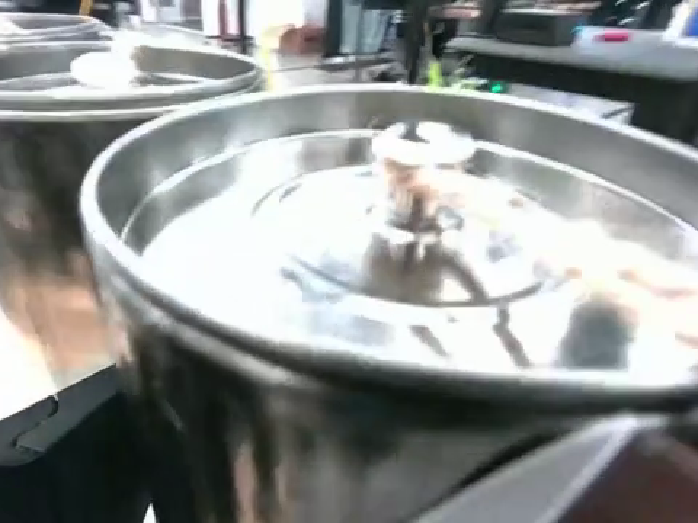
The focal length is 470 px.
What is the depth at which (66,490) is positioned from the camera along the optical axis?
0.06 m

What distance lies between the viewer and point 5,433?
0.06 metres

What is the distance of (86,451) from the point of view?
0.211 ft

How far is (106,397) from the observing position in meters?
0.07

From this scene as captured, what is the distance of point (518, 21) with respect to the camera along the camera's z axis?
0.90 m

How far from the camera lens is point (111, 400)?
7.1cm

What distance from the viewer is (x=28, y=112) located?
0.09 m

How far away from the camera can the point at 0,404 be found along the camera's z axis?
0.13 meters

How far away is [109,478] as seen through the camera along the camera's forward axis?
7.1 centimetres
